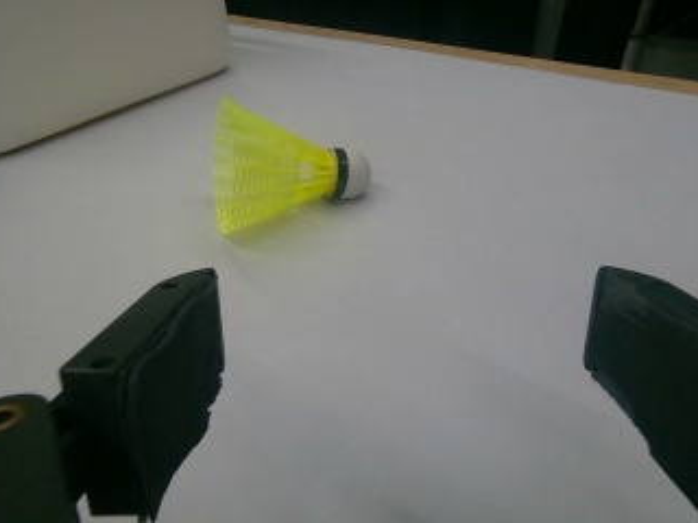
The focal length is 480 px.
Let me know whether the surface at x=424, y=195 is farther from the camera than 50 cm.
no
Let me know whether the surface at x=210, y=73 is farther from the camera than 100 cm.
no
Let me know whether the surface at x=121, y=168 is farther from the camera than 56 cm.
no
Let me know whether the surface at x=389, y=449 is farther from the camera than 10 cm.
yes
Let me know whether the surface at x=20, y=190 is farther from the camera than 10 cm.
yes
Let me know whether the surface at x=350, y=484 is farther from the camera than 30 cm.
no
